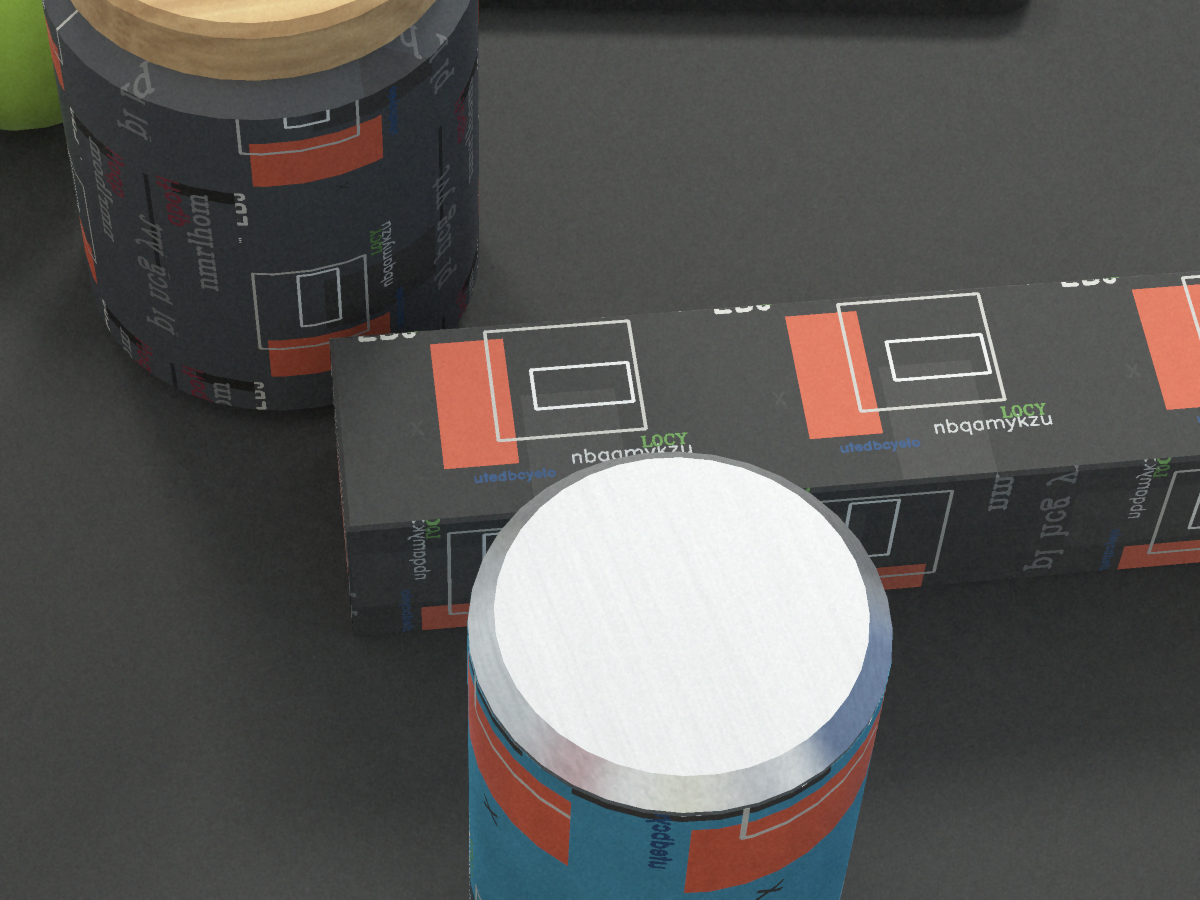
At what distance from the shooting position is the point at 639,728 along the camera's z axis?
44.1 centimetres

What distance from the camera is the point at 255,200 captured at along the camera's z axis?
0.56m

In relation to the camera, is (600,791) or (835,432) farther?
(835,432)

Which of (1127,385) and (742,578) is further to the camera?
(1127,385)

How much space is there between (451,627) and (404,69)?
115 mm

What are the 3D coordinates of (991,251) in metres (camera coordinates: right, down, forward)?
(0.087, -0.044, 0.656)

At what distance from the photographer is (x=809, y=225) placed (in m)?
0.66

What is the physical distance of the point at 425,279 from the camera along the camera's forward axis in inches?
23.80

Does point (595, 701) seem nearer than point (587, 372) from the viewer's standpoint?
Yes

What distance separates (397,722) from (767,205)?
156 mm

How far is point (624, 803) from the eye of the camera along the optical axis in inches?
17.25

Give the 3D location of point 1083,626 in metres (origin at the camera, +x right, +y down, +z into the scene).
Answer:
(0.098, 0.036, 0.599)

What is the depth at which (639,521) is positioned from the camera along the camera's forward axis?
463mm

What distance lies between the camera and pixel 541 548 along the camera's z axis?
459mm

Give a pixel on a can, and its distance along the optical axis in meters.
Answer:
[671,688], 0.445 meters

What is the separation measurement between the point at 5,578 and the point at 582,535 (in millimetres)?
181

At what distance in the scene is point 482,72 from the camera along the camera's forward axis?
0.68m

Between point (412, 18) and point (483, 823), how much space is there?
0.16m
